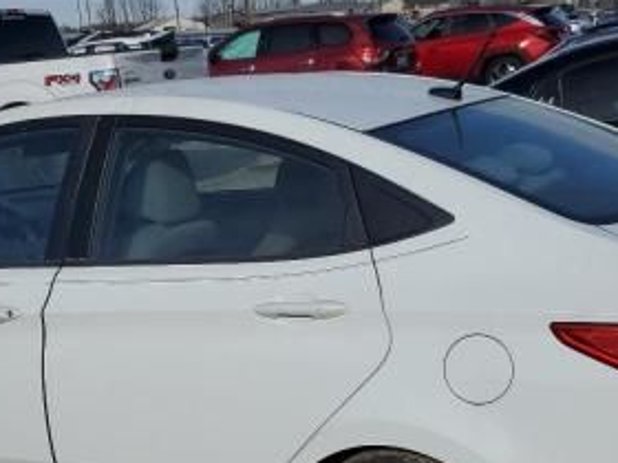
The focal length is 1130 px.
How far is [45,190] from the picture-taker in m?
3.49

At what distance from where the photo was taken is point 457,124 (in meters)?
3.36

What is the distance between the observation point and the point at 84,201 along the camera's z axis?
3.38 m

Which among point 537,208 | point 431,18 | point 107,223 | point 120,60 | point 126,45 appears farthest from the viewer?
point 126,45

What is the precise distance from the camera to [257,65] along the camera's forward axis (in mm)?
18292

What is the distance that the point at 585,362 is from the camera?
2567 millimetres

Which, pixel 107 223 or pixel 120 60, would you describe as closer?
pixel 107 223

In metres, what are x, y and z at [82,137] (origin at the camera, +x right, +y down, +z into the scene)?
(-0.68, -0.28, 3.44)

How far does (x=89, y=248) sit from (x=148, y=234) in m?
0.19

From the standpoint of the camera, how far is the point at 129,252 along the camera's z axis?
3.27 metres

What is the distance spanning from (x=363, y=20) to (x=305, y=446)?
52.0 ft

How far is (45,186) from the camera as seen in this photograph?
3.51 meters

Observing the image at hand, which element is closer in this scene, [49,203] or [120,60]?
[49,203]

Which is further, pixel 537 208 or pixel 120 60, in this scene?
pixel 120 60

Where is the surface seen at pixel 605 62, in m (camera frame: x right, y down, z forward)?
(1.68, -0.95, 6.59)

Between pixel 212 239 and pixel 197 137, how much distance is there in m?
0.31

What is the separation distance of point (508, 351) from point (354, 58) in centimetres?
1550

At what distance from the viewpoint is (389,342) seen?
2.78m

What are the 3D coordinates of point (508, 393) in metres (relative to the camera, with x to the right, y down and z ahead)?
(0.47, 0.38, 2.64)

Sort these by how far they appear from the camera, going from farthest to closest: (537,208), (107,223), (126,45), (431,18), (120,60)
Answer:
(126,45) > (431,18) > (120,60) > (107,223) > (537,208)

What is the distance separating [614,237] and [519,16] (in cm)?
2081

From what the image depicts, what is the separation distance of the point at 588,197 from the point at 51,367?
5.24 ft

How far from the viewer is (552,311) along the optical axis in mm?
2623
